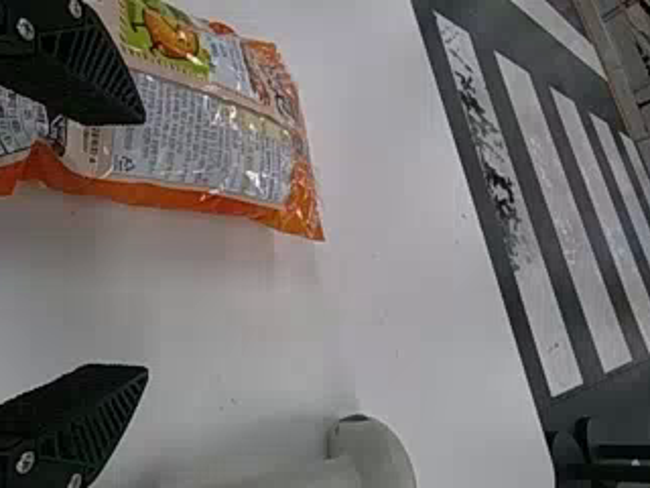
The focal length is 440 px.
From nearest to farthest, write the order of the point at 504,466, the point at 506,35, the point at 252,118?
1. the point at 252,118
2. the point at 504,466
3. the point at 506,35

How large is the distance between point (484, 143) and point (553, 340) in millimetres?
1127

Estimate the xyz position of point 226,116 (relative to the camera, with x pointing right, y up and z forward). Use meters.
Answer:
(-0.058, 0.074, 0.255)

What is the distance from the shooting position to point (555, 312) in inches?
96.14

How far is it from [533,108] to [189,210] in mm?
3609

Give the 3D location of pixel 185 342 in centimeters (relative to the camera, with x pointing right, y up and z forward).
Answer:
(-8.4, -6.0, 26.3)

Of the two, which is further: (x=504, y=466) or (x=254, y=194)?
(x=504, y=466)

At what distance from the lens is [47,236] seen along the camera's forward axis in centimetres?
22.9

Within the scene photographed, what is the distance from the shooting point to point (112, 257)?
9.80 inches

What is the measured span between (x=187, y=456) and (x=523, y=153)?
304.9cm

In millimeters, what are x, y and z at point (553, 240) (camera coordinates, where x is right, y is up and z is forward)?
(1385, 19, 2735)

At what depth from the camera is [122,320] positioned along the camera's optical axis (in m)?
0.242

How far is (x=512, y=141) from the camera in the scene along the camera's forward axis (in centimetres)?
283.3

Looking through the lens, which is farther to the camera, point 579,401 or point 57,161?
point 579,401

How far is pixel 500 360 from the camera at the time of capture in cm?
49.1

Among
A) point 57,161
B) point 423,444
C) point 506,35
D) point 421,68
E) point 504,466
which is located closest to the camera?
point 57,161

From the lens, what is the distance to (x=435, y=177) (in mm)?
529

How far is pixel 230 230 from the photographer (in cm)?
31.1

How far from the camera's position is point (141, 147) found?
22.2 cm

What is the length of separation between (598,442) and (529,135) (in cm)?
192.5

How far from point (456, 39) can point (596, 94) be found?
298.6 centimetres

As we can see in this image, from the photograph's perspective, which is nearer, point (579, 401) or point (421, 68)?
point (421, 68)

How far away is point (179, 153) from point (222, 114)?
37 mm
